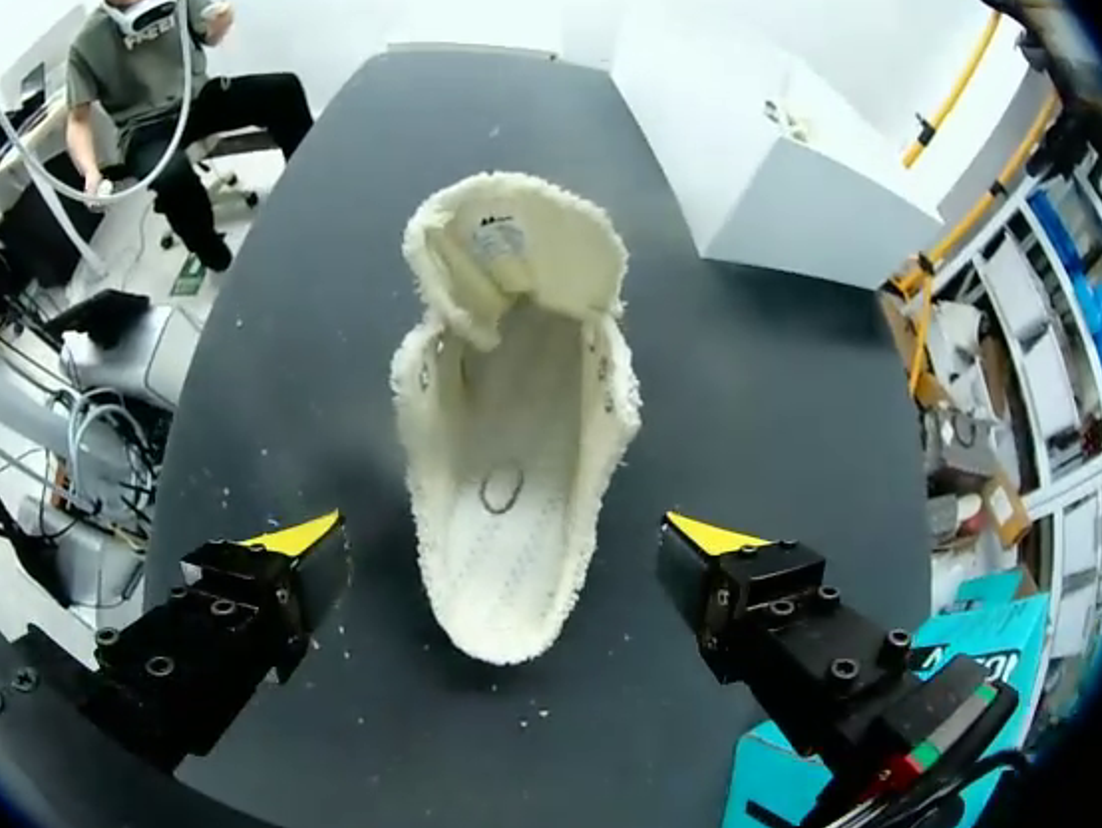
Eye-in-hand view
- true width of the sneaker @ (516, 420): 9 cm
